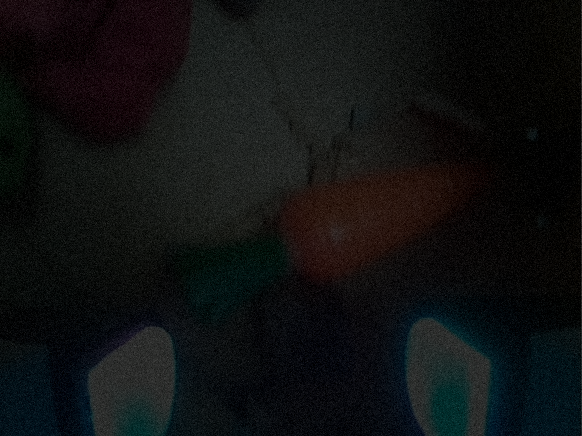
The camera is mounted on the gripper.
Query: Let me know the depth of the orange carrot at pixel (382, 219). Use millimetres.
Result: 92
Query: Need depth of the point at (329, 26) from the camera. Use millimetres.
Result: 101
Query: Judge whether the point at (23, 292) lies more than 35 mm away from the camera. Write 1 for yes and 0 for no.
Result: 1
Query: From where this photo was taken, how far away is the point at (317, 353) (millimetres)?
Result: 94
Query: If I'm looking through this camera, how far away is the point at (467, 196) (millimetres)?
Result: 105
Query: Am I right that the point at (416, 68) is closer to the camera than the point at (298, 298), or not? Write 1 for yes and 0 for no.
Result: 0
